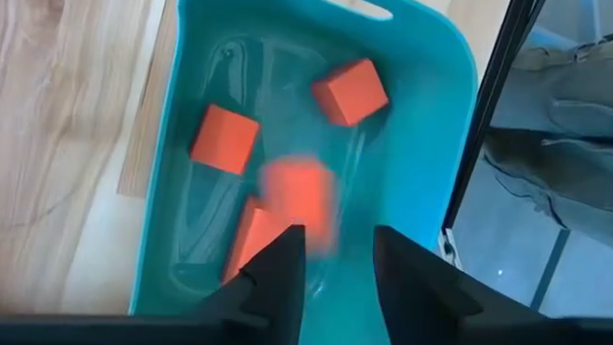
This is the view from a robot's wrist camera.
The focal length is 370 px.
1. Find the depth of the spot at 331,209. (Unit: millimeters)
259 mm
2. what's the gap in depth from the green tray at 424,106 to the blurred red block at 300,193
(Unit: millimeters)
33 mm
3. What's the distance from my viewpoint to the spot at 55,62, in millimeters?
193 mm
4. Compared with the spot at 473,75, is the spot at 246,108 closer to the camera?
No
